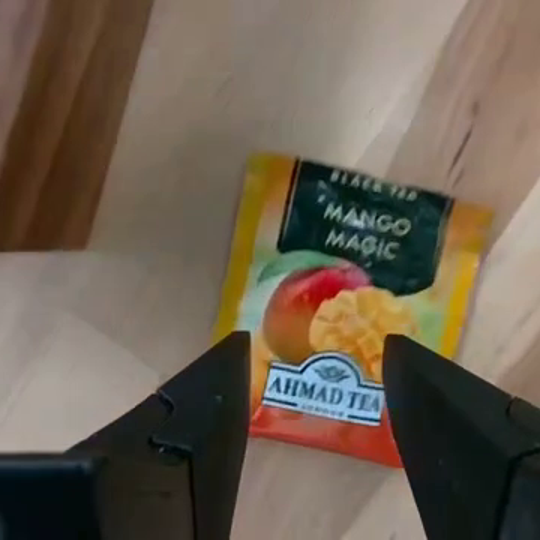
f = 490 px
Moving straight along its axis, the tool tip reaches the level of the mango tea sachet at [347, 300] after 2.2 cm.
